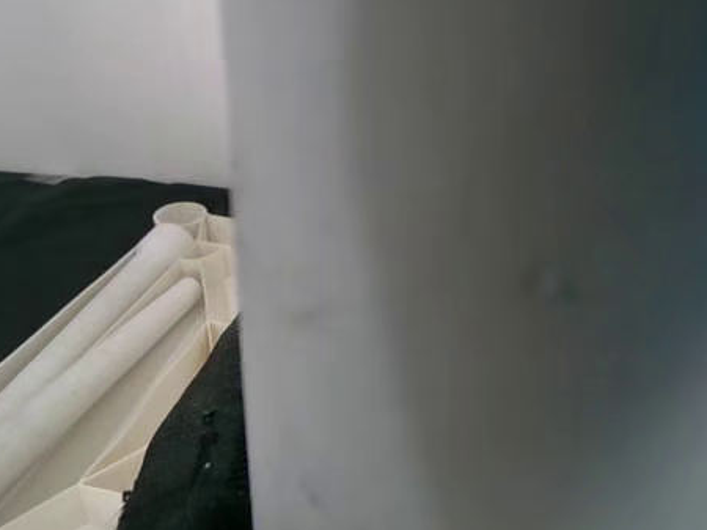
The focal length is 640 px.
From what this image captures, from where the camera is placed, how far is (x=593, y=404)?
56 millimetres

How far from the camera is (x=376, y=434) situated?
0.057 metres

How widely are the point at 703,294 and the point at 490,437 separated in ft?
0.075

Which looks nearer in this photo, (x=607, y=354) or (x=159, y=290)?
(x=607, y=354)

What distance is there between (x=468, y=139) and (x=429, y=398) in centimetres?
2.3

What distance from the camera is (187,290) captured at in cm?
56.9

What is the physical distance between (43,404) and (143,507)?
1.414 feet

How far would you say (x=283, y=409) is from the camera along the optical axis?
0.062 m

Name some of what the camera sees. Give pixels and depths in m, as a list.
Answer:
- leg [519,253]: 0.049 m

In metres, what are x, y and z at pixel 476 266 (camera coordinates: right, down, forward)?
(0.009, 0.000, 0.049)

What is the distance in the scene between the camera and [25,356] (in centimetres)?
47.9

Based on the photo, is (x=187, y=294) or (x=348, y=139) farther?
(x=187, y=294)

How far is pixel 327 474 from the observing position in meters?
0.061

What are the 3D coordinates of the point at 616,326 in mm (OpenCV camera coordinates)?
(22, 5, 54)

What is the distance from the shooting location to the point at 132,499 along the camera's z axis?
0.223ft

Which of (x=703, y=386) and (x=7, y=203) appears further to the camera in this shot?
(x=7, y=203)

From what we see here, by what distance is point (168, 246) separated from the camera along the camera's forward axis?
0.628 meters
